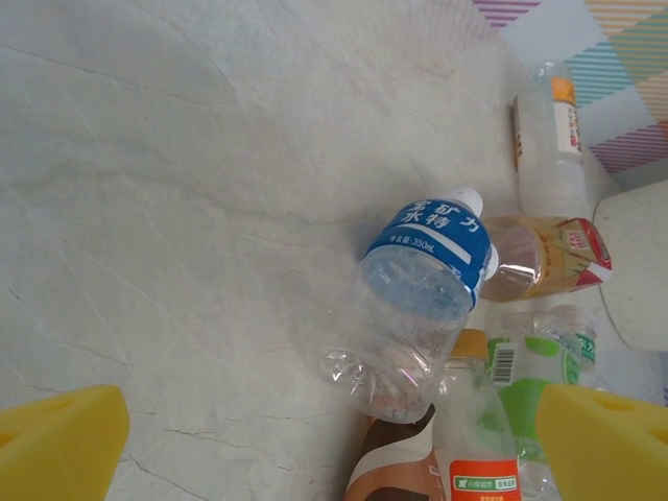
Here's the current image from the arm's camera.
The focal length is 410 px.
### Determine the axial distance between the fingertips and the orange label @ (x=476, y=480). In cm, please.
Along where the gripper points, the separation between its tips and the orange label @ (x=476, y=480) is 7.0cm.

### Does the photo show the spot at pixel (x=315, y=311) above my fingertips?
Yes.

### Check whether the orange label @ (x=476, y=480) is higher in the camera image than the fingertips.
No.

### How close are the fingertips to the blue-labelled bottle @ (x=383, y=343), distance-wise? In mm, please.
Straight-line range from the fingertips to the blue-labelled bottle @ (x=383, y=343): 104mm.

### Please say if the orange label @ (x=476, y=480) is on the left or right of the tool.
To center on the orange label @ (x=476, y=480), the arm must translate right.

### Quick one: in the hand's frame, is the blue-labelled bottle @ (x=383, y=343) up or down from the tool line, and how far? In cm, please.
In gripper coordinates, the vertical correction needed to align with the blue-labelled bottle @ (x=383, y=343) is 5.1cm down.

